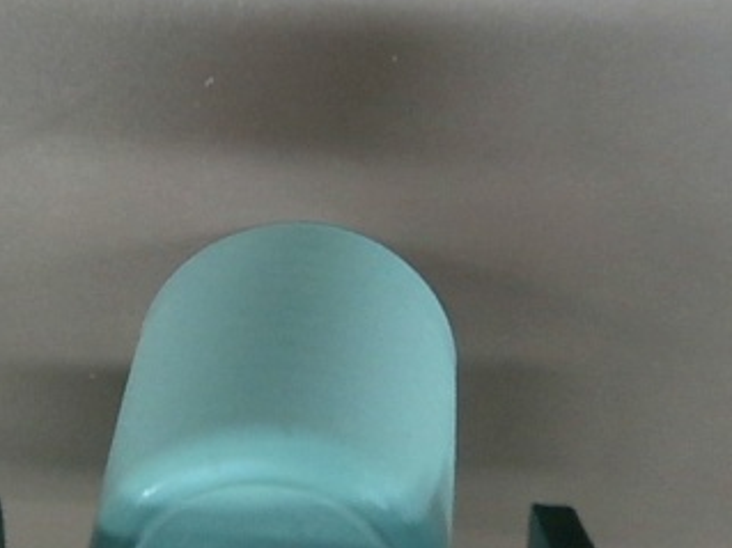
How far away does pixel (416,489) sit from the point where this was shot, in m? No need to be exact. 0.14 m
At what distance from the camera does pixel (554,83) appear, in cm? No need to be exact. 19 cm
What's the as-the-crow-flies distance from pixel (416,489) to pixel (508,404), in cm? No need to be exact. 9 cm
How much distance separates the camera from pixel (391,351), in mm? 166 mm
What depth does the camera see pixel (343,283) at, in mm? 181 mm
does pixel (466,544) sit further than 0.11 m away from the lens yes
